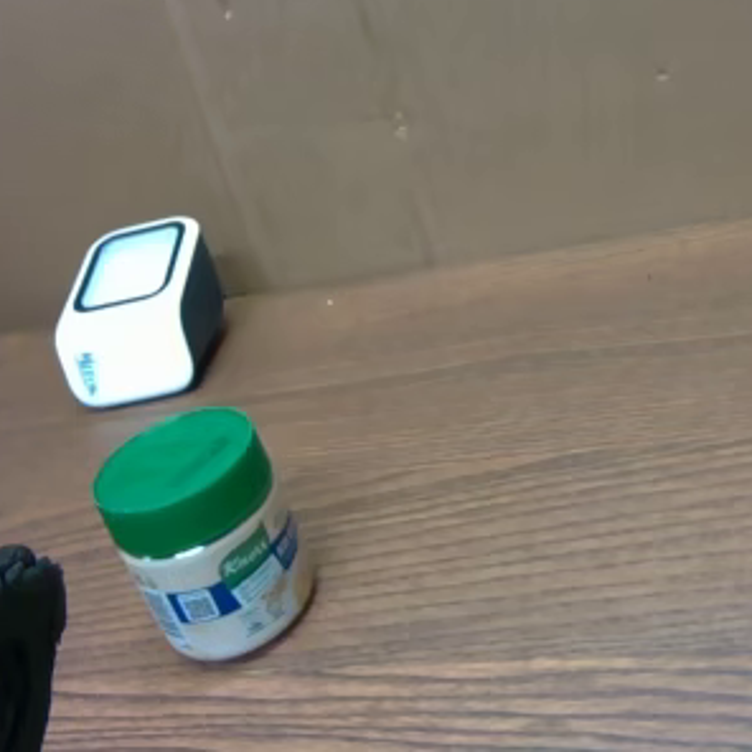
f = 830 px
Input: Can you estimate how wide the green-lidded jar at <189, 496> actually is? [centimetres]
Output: 6.2 centimetres
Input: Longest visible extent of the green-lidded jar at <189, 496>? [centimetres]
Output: 10.0 centimetres
